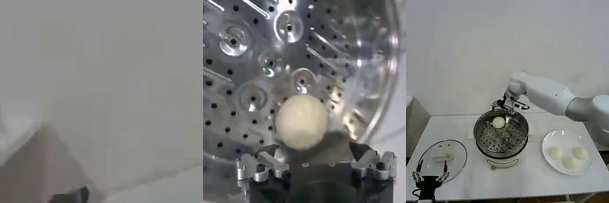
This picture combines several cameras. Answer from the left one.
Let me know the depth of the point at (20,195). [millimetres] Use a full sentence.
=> The point at (20,195) appears at a camera distance of 866 millimetres.
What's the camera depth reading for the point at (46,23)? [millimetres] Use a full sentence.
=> Looking through the camera, the point at (46,23) is about 730 millimetres away.
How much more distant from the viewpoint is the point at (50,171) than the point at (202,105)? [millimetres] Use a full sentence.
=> The extra depth of the point at (50,171) over the point at (202,105) is 135 millimetres.
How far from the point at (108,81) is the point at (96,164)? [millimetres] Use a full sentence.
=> The point at (96,164) and the point at (108,81) sit about 187 millimetres from each other.
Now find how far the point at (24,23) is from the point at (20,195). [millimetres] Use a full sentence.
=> Taking depth into account, the point at (20,195) and the point at (24,23) are 382 millimetres apart.
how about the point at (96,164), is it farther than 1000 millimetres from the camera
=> No
